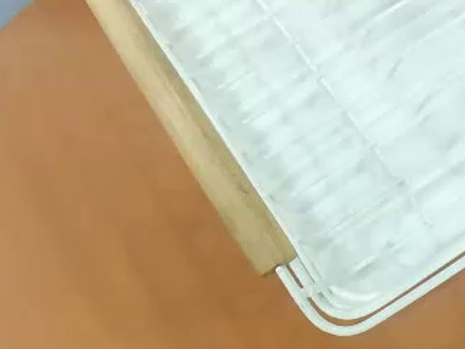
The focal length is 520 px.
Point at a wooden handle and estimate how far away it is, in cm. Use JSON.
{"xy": [244, 212], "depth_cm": 15.7}
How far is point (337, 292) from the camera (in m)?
0.28
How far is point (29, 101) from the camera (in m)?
0.32
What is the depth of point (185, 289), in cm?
29.5
